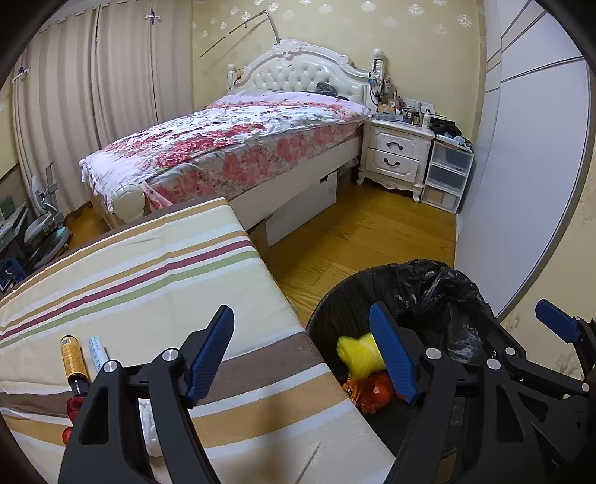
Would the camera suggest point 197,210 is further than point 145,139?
No

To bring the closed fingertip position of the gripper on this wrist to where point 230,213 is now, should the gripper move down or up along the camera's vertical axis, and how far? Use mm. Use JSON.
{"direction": "up", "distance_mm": 85}

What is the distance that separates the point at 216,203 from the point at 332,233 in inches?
40.34

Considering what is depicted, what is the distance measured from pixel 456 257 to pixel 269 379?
129.7 cm

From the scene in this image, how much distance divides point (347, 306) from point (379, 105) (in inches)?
75.78

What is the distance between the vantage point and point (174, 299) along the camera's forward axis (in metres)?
0.185

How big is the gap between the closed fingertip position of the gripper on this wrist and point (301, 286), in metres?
0.894

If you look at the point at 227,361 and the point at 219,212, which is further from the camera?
the point at 219,212

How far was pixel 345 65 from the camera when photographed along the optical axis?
1.516 meters

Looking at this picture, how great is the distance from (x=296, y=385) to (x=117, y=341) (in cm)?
16.5

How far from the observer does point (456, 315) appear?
0.278 metres

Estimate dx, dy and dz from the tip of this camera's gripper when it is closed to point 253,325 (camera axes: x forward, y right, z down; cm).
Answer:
(3.8, -3.7, 2.4)

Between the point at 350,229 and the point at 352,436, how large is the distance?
1.275 metres

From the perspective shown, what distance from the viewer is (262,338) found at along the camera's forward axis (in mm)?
160

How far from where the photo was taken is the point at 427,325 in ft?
0.953

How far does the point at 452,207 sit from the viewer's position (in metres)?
1.467

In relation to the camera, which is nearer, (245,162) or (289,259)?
(245,162)

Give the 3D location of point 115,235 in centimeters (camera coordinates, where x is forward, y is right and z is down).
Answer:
(27.0, -29.0, -2.3)

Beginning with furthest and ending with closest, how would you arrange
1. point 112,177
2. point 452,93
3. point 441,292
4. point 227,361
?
point 452,93 → point 112,177 → point 441,292 → point 227,361

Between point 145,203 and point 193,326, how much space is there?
18.57 inches

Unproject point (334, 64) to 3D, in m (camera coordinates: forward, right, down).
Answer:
(1.555, 0.302, -1.683)

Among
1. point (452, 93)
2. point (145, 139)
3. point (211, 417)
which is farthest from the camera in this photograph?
point (452, 93)

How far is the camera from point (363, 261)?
1131 millimetres

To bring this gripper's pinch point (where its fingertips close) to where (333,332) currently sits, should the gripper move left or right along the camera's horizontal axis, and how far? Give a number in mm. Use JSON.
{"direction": "right", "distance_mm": 42}

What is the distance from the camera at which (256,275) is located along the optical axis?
8.21 inches

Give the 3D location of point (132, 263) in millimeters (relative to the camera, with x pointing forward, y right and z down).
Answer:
(222, -205, 17)

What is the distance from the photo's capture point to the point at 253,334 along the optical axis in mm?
162
